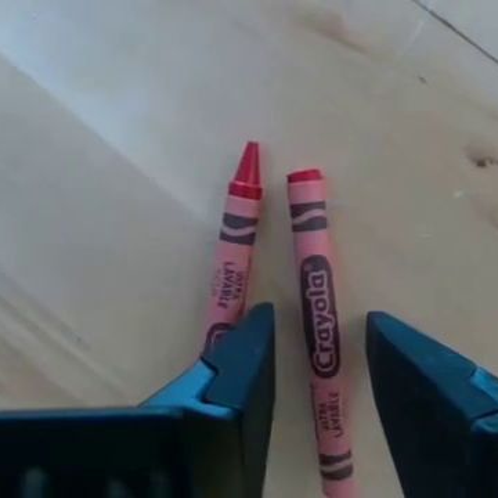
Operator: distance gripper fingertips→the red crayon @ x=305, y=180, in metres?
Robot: 0.035
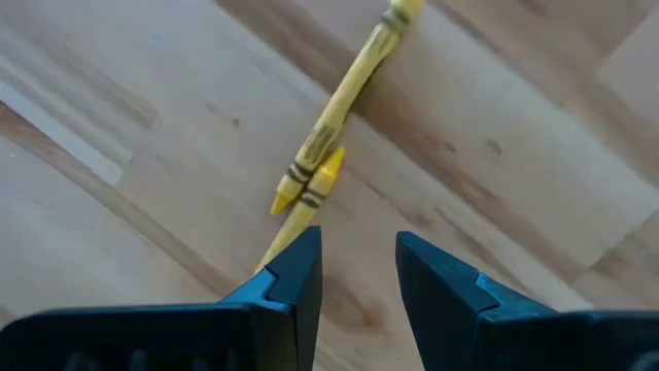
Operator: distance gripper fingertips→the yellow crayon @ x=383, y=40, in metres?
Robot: 0.067
